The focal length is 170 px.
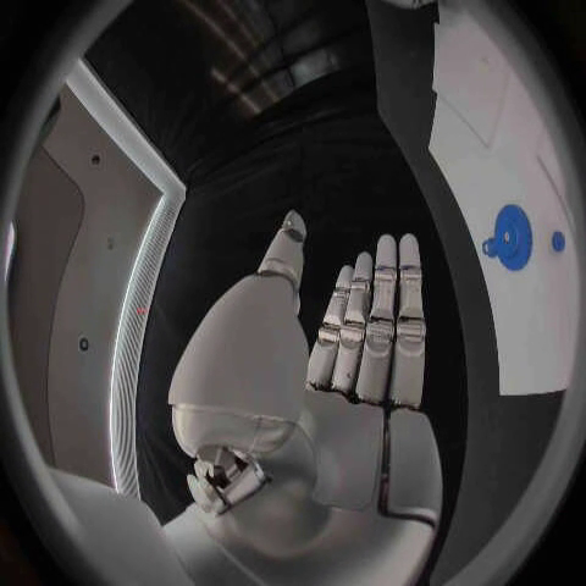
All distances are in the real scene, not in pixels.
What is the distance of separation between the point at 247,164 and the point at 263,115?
344 millimetres

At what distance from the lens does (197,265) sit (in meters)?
0.985

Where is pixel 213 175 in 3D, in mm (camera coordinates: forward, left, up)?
(1287, 765, 885)

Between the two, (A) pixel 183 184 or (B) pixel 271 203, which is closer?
(B) pixel 271 203

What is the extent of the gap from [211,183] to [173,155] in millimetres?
568

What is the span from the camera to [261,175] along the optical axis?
39.65 inches

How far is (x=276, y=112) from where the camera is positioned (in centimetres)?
96.6

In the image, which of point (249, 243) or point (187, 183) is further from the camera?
point (187, 183)

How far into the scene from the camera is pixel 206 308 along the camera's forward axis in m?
0.841

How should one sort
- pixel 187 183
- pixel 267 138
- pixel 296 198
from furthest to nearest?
pixel 187 183 → pixel 267 138 → pixel 296 198

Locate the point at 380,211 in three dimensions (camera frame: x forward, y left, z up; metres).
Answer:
(0.658, -0.391, 0.297)

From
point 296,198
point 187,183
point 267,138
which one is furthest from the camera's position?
point 187,183

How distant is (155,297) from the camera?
111.5 centimetres

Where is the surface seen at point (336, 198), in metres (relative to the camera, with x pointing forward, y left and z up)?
(0.756, -0.208, 0.378)

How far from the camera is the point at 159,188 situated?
117.4 centimetres

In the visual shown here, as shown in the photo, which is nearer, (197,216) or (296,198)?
(296,198)

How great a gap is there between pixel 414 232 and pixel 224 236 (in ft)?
3.394

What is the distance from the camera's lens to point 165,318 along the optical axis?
97.8 cm

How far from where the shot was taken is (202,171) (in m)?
1.320

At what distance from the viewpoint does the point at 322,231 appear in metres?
0.731

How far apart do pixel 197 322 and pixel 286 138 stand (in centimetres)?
120.9

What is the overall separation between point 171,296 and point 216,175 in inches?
36.67

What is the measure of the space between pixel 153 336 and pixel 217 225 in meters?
0.866
